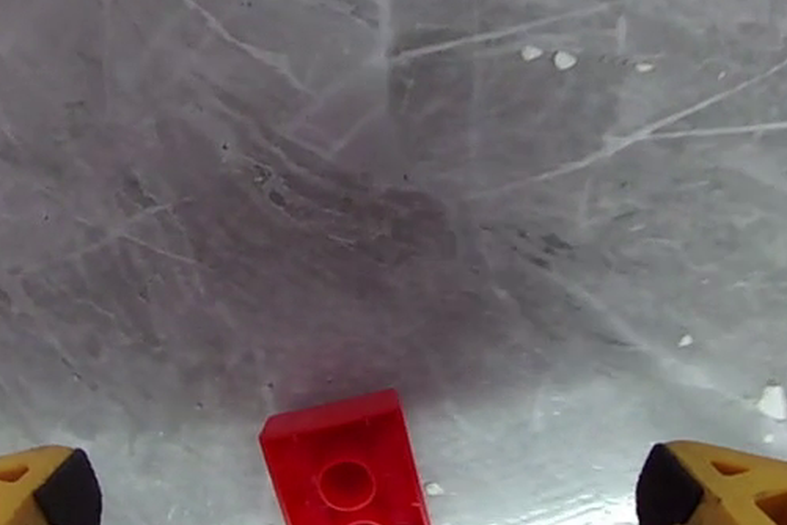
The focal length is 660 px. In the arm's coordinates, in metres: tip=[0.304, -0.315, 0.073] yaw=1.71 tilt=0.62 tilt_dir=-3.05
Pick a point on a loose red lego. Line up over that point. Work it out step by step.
Loose red lego: pixel (352, 502)
Where the gripper would land: (373, 419)
Offset right in the picture ≈ -0.004 m
Offset up in the picture ≈ -0.021 m
Picture right, in the arm's axes = (cos(yaw), sin(yaw)) = (cos(1.71), sin(1.71)) = (-0.139, 0.990)
Picture up, in the arm's axes = (-sin(yaw), cos(yaw)) = (-0.990, -0.139)
Move = offset right × picture right + offset up × picture up = -0.004 × (-0.139, 0.990) + (-0.021) × (-0.990, -0.139) = (0.021, -0.001) m
Target = tip + move = (0.304, -0.315) + (0.021, -0.001) = (0.325, -0.316) m
Length of the move = √(0.021² + (-0.001)²) = 0.021 m
Already lined up (within 0.02 m)? 0.021 ≥ 0.02, so no
